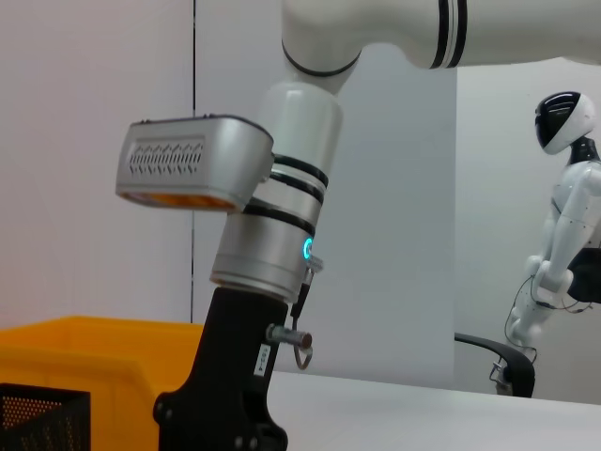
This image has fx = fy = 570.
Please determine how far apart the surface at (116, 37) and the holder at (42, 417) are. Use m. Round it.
0.55 meters
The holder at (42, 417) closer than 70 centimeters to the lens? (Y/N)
Y
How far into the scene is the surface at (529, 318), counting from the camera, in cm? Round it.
192 centimeters
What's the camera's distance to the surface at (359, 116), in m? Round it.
0.84 meters
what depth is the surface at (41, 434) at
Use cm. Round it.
32 centimeters
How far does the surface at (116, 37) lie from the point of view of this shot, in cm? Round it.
74 centimeters
